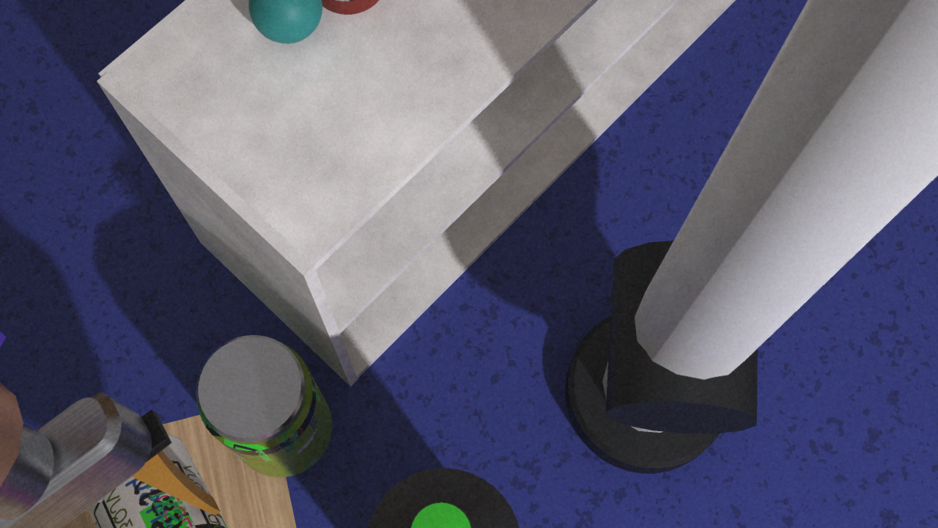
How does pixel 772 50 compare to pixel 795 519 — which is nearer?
pixel 795 519

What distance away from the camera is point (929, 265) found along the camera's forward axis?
925 mm

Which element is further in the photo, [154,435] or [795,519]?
[795,519]

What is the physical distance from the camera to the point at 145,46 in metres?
0.670

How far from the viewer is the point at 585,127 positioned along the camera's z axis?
95.4 cm

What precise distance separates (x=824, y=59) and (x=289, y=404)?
1.540 ft

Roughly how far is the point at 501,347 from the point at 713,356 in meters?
0.296

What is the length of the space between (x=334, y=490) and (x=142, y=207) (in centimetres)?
29.0

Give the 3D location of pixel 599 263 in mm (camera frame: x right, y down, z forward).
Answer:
(108, 0, 923)

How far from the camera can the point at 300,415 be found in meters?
0.746

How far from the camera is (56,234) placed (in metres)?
0.928

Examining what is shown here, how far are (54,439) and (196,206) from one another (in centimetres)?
25.4

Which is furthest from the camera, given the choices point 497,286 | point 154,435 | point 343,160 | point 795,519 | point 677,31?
point 677,31

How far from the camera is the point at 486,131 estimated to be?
0.803 meters

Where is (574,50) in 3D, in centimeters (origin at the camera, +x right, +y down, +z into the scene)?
(7.8, -15.7, 82.5)

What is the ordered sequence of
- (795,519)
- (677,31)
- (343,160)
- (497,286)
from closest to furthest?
(343,160) < (795,519) < (497,286) < (677,31)

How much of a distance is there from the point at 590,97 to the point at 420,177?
23.7cm

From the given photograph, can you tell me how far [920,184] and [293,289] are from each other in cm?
40.9

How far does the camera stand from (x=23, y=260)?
0.920m

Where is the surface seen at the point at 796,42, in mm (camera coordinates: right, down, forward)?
(111, -75, 376)

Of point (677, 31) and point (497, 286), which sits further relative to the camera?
point (677, 31)

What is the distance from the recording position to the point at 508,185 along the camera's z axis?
936mm

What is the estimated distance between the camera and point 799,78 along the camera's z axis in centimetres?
37.4
